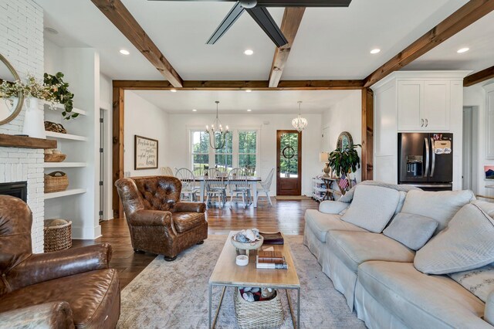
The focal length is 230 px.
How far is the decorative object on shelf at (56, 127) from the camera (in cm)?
302.0
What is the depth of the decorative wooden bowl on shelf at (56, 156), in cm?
293.1
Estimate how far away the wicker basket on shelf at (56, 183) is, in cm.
296.7
